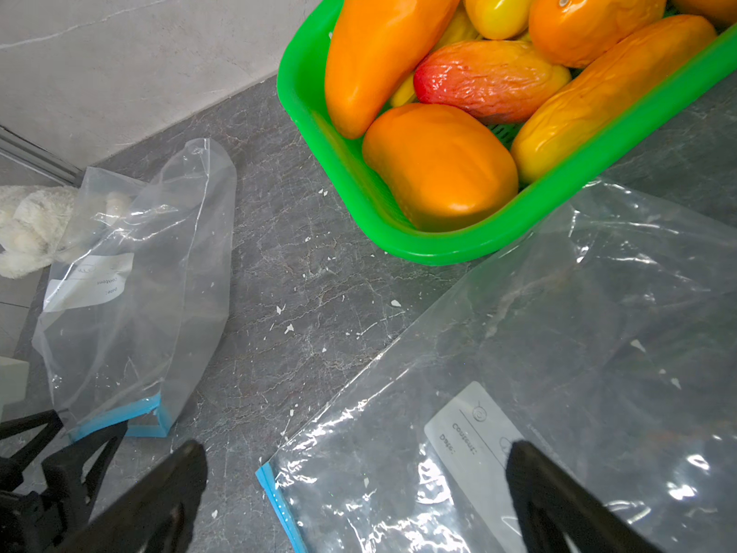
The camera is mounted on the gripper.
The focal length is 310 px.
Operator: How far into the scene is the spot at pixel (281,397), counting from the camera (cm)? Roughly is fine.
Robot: 29 cm
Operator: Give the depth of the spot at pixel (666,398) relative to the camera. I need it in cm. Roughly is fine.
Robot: 18 cm
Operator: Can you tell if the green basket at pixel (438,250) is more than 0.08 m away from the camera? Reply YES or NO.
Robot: YES
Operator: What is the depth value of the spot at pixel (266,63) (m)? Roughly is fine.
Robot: 0.46 m
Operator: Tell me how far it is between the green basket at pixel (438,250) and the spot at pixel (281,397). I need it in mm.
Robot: 206 mm
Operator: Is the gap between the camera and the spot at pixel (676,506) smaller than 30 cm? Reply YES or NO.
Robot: YES
